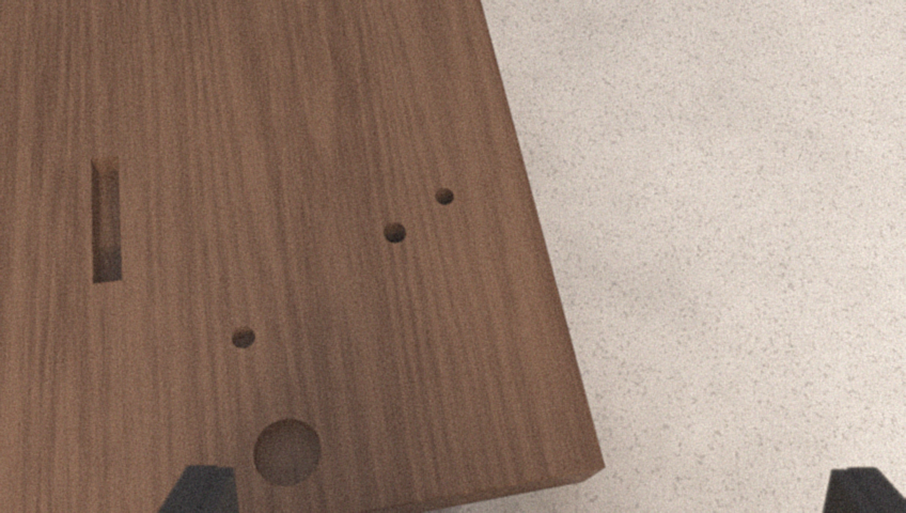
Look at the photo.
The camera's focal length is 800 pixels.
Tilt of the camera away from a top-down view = 26 degrees
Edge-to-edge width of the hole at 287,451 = 2 cm
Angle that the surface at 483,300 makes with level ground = 0 degrees
